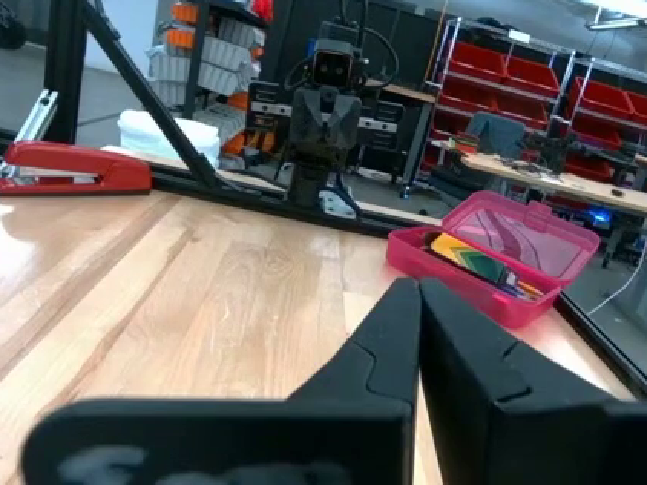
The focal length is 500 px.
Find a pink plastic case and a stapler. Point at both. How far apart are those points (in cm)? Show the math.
Pink plastic case: at (545, 246), depth ≈ 76.8 cm
Stapler: at (48, 169), depth ≈ 60.0 cm
Offset in the image plane ≈ 67.2 cm
Depth offset = 76.8 - 60.0 = 16.8 cm
Straight-line distance = sqrt(offset in the image plane^2 + depth offset^2) = sqrt(67.2^2 + 16.8^2) = 69.3 cm
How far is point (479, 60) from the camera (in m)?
4.219
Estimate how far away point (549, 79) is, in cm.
422.7
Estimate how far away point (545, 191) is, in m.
2.597
